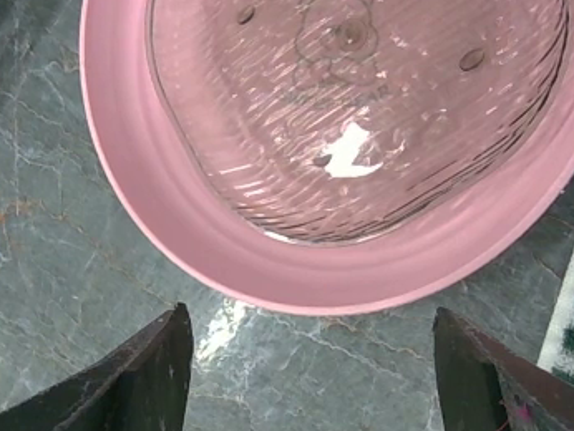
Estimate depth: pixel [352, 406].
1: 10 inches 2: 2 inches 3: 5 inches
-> 1
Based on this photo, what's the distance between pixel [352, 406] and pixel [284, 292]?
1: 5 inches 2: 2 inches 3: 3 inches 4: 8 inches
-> 2
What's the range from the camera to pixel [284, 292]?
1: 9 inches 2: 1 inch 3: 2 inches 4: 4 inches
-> 1
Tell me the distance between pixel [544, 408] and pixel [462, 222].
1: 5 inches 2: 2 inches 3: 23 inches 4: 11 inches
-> 1
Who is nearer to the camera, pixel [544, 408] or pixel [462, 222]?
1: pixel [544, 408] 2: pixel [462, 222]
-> 1
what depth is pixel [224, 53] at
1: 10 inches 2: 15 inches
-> 1
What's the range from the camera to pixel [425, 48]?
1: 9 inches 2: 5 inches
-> 1
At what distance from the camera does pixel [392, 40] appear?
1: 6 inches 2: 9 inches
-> 2
